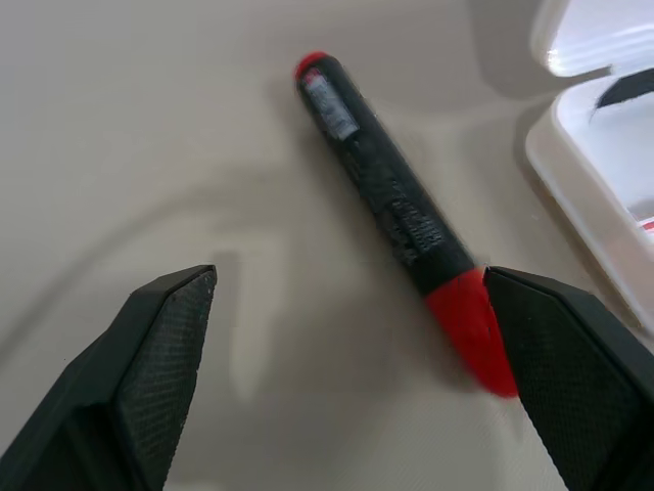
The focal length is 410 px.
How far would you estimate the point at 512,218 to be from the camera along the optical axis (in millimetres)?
127

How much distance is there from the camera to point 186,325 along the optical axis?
0.273ft

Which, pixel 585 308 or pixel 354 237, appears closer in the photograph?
pixel 585 308

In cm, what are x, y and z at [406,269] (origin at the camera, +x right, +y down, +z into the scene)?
(2.3, 0.6, 11.7)

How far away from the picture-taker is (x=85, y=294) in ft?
0.39

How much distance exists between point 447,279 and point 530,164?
0.187 feet

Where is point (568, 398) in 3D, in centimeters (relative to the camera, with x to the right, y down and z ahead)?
(4.3, 2.7, 7.0)

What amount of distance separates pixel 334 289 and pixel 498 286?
0.05m

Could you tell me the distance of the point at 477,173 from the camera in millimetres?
133

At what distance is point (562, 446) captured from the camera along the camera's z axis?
0.07 meters

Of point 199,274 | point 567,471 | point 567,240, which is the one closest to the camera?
point 567,471

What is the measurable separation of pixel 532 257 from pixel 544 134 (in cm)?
3.9

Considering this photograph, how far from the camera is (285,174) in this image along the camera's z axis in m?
0.13

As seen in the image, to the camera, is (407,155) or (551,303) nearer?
(551,303)

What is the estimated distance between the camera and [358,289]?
120mm

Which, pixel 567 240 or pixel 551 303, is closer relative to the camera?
pixel 551 303

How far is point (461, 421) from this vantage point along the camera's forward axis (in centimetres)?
10.2

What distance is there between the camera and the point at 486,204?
5.10 inches

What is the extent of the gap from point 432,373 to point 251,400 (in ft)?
0.16

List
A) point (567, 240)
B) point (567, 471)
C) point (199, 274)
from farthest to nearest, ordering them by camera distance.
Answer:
point (567, 240) > point (199, 274) > point (567, 471)

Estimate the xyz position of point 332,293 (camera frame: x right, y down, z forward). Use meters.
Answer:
(0.002, 0.014, 0.119)

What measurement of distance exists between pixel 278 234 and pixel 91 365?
0.236 ft

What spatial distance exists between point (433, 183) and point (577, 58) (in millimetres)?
69
